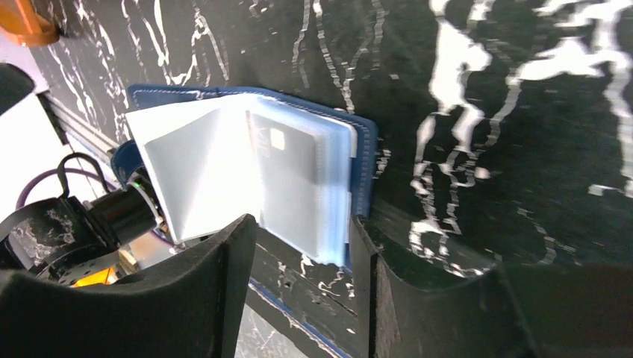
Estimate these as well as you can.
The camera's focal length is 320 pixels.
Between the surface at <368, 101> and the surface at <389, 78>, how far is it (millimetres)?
15 millimeters
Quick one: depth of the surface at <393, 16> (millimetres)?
119 millimeters
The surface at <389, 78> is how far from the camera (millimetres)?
131 millimeters
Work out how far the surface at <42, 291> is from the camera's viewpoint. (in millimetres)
36 millimeters
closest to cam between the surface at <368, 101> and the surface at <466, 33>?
The surface at <466, 33>
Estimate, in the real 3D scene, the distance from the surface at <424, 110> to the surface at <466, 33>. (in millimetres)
31 millimeters
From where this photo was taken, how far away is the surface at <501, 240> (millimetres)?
133 millimeters
